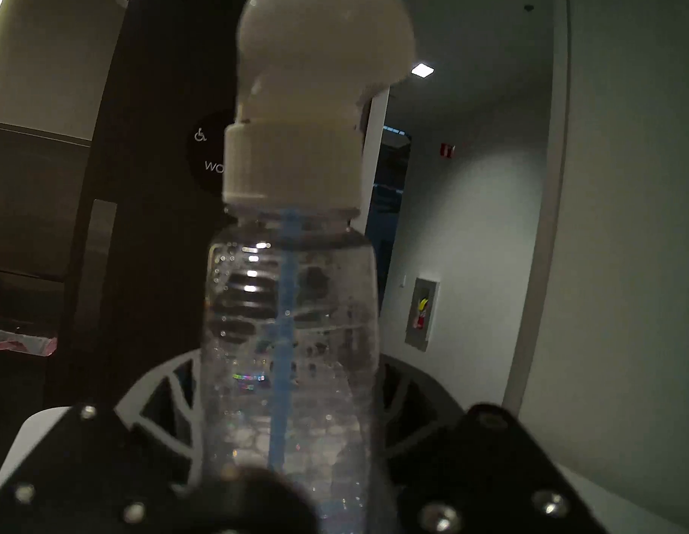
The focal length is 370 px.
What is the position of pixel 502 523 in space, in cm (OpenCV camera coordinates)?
(2.6, 4.1, 5.6)

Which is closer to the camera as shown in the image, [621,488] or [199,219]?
[621,488]

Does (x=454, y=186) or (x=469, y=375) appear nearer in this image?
(x=469, y=375)

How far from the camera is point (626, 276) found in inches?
19.82

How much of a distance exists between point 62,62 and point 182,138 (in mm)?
613

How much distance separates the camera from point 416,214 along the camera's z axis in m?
3.788

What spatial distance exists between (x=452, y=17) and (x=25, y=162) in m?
2.349

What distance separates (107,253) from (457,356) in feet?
8.851

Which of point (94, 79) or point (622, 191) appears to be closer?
point (622, 191)

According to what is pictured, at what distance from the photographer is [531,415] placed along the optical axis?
0.607m

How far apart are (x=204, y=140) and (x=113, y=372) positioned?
2.778 feet

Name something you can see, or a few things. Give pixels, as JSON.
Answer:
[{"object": "white trigger nozzle", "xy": [319, 28]}]

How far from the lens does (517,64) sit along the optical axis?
237.0 cm

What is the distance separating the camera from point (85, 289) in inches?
41.51

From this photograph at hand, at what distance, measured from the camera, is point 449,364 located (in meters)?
3.119

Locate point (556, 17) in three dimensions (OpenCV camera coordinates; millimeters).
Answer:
(423, -476, 643)

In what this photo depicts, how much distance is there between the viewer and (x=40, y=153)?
109.6 centimetres

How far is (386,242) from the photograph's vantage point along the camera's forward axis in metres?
4.135
